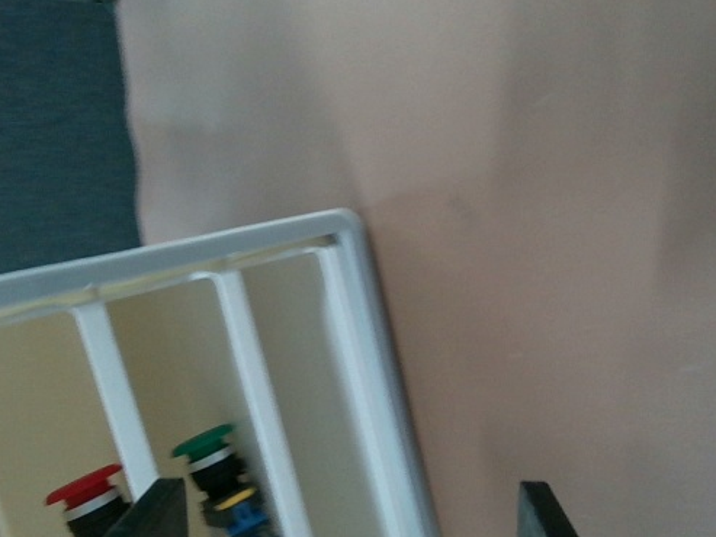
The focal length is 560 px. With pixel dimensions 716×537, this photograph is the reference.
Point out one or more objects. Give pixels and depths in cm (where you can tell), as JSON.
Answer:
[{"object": "green-capped button", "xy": [221, 479], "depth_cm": 33.4}, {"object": "red-capped button", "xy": [86, 498]}]

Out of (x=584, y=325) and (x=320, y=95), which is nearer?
(x=584, y=325)

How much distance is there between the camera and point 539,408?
264 mm

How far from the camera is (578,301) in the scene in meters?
0.23

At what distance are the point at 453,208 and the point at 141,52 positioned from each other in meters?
0.43

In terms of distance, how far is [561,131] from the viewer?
0.748 ft

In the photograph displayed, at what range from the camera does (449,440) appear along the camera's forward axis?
12.65 inches

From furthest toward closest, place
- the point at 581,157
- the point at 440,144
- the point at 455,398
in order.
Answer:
the point at 455,398 → the point at 440,144 → the point at 581,157

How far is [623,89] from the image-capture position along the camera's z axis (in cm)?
20.4

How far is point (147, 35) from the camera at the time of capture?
555mm

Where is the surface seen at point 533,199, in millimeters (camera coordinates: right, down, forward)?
(77, -30, 244)

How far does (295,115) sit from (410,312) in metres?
0.15

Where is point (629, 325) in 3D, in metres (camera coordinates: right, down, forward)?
(0.109, 0.023, 0.219)

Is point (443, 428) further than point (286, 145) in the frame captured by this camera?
No

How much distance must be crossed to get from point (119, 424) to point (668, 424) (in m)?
0.24

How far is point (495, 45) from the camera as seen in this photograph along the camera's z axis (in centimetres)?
24.5

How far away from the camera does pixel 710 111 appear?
18.2 centimetres

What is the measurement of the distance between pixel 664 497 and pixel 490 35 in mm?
209
